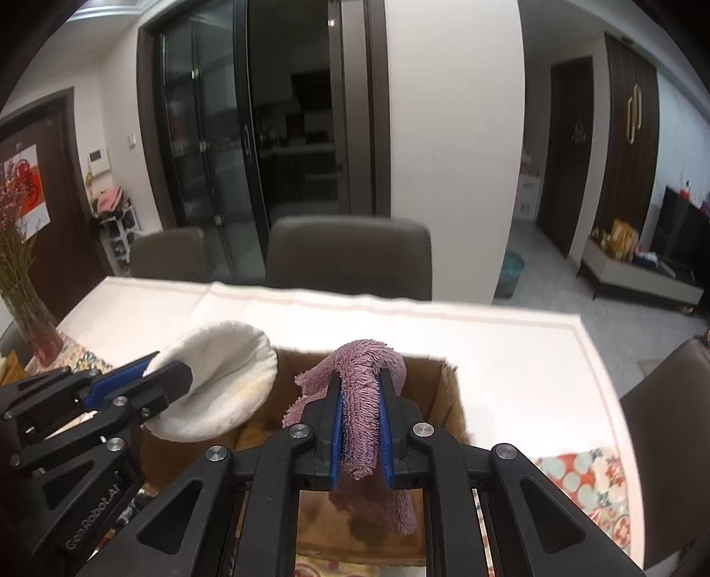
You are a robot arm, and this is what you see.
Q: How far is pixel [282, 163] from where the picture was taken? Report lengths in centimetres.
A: 295.2 centimetres
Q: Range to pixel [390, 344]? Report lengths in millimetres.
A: 421 millimetres
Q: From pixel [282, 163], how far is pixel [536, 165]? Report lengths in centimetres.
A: 318.1 centimetres
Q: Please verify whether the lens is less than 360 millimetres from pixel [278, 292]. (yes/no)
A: No
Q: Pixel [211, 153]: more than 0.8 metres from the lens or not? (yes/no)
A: Yes
